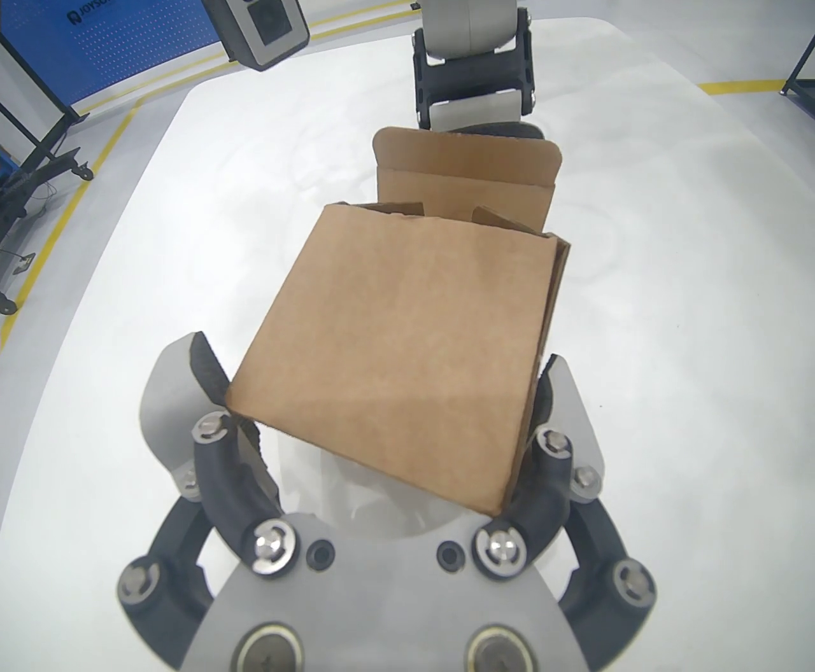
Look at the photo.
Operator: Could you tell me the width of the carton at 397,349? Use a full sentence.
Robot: Measured across, the carton at 397,349 comes to 0.080 meters.
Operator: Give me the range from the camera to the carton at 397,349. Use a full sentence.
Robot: Along the camera's viewing axis, the carton at 397,349 is 0.085 meters out.
